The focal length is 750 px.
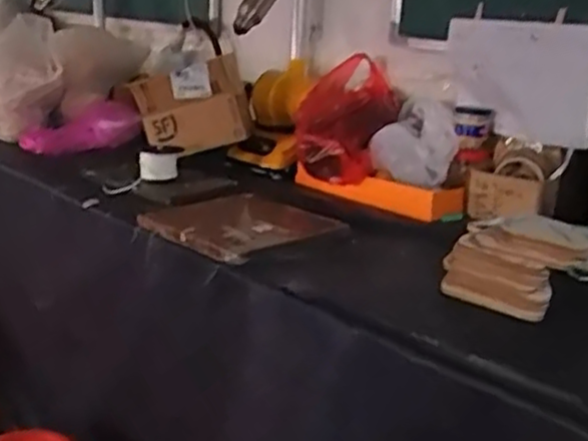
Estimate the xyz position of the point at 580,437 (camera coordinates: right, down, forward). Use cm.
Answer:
(26.2, 19.8, 68.6)

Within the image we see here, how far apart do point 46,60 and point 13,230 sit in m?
0.402

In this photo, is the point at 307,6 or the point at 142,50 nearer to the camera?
the point at 307,6

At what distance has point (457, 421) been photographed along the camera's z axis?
0.803 metres

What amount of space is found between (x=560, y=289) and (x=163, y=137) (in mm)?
883

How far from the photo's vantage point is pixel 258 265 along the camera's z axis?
104.6 cm

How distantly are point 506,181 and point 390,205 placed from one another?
8.52 inches

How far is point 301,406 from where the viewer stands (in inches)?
40.05

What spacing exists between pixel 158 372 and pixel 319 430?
0.448 metres

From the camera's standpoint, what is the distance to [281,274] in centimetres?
100.7

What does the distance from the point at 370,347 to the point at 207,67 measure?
0.805m

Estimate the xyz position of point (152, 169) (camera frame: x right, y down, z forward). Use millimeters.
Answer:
(-268, -96, 1424)

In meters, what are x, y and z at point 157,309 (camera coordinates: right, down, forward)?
(-0.248, 0.162, 1.366)

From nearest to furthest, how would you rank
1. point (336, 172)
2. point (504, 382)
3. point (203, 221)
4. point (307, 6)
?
point (504, 382) < point (203, 221) < point (336, 172) < point (307, 6)

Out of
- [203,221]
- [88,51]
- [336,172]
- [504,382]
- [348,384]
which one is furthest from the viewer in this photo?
[88,51]

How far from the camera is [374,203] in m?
1.374

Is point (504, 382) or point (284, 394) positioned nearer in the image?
point (504, 382)

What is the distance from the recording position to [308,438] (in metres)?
1.027

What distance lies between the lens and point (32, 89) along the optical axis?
1684 millimetres

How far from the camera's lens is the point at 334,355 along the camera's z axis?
0.933 metres

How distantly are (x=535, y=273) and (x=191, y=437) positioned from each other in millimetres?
676

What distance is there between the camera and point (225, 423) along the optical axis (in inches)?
47.03
